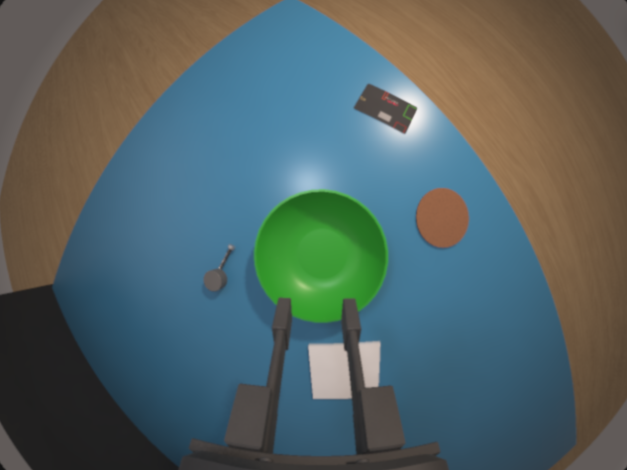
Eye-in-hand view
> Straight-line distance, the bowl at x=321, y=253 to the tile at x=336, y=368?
181 millimetres
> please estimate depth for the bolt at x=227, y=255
343 millimetres
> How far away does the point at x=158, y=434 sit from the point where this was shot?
403 millimetres
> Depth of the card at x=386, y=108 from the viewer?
314 millimetres
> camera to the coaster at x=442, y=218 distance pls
308 millimetres
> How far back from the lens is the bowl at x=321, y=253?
330 millimetres
